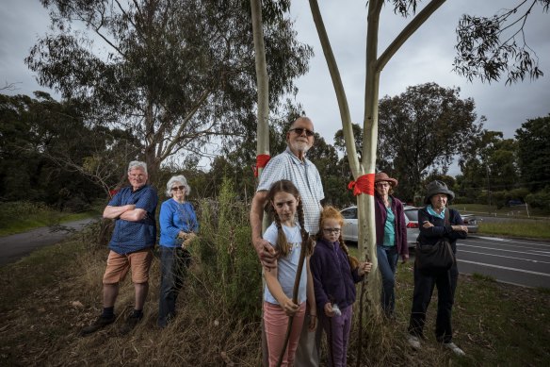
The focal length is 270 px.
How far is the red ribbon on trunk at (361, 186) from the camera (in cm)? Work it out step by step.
Edges: (348, 184), (374, 184)
Physical size ≈ 27.9 cm
Size in pixels = 374 - 348 = 26 px
Depth = focal length × physical size / size in pixels = 270 × 27.9 / 26 = 289.7 cm
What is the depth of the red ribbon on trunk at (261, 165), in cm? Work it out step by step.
Edges: (269, 154), (254, 175)
Physical size ≈ 22.4 cm
Size in pixels = √((269 - 254)² + (175 - 154)²) = 26 px
Depth = focal length × physical size / size in pixels = 270 × 22.4 / 26 = 232.6 cm
